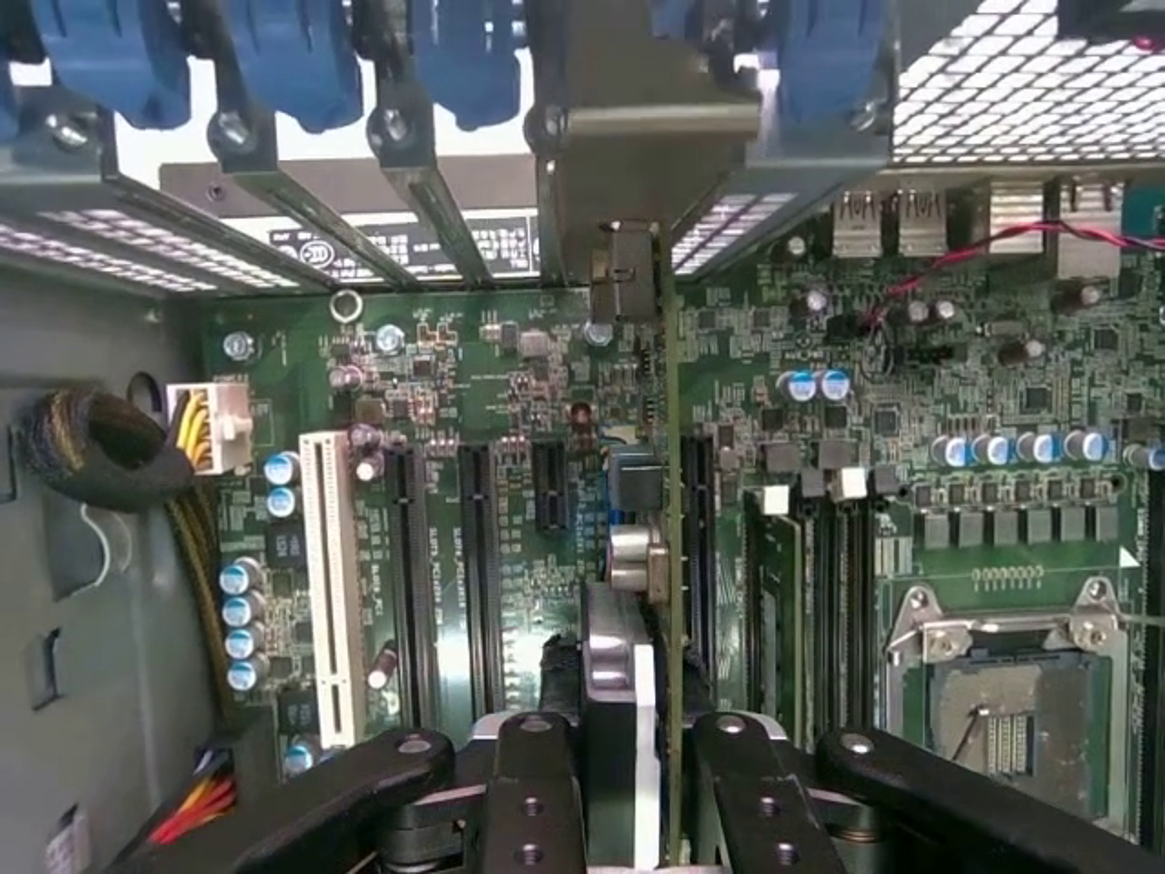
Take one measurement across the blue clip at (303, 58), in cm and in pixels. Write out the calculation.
Real size: about 1.2 cm
Edge pixels: (242, 74), (352, 46)
Size in pixels = sqrt((352 - 242)^2 + (74 - 46)^2) = 114 px
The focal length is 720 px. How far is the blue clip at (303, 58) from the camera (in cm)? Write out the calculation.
Distance from the camera = focal length * real size / size in pixels = 720 * 1.2 / 114 = 7.6 cm
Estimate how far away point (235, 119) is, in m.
0.089
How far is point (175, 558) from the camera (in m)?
0.194
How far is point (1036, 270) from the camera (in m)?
0.186
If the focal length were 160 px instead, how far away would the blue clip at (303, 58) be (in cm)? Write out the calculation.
Distance from the camera = focal length * real size / size in pixels = 160 * 1.2 / 114 = 1.7 cm
